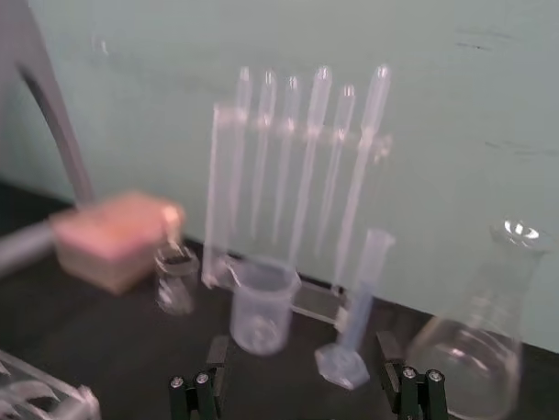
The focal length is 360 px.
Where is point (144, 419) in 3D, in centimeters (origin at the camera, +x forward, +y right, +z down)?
(24.9, -9.5, 14.7)

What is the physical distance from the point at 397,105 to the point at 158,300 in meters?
0.446

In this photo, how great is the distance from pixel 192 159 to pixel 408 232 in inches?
17.54

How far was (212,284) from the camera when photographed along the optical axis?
0.397 m

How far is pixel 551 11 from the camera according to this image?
0.460 m

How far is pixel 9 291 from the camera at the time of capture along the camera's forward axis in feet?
1.138

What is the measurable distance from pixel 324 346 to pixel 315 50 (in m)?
0.457

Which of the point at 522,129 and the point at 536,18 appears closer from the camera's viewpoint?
the point at 536,18

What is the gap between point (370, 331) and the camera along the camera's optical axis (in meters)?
0.361

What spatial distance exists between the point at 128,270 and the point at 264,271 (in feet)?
0.486

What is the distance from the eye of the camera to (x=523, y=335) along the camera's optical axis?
600mm

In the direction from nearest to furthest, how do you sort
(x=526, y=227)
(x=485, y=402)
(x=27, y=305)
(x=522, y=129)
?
(x=526, y=227), (x=485, y=402), (x=27, y=305), (x=522, y=129)

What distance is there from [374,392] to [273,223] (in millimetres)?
429

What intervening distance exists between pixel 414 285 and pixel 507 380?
35.2cm

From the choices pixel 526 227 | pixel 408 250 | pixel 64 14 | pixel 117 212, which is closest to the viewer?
pixel 526 227

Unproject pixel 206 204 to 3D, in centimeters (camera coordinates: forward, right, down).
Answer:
(77.1, -15.6, -1.1)

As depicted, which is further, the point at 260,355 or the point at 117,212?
the point at 117,212

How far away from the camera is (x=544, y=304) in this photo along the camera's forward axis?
56.9 centimetres

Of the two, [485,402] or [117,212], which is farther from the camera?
[117,212]

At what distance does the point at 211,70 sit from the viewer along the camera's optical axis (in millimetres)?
663

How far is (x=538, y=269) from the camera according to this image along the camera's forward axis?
0.557 m

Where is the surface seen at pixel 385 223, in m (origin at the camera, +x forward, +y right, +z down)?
(0.632, 0.185, 0.024)

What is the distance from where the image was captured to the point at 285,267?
331 millimetres
